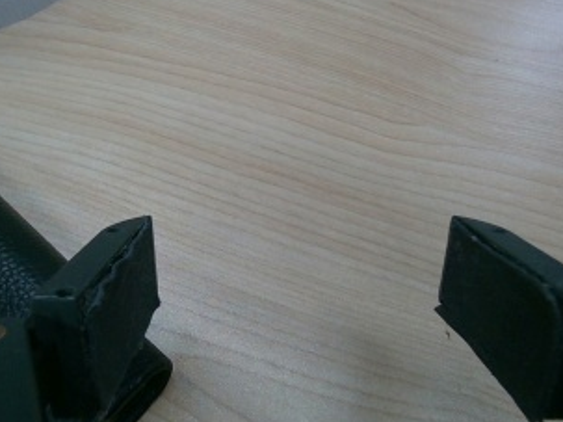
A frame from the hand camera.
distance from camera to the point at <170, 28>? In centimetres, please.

20.8 cm.

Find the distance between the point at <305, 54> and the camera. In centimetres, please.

20.3 cm.

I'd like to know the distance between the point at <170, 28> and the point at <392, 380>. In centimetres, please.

19.2 cm.

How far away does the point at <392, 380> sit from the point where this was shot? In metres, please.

0.118 m.

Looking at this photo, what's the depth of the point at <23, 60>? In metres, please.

0.186 m.

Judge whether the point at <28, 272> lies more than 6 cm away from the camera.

Yep.

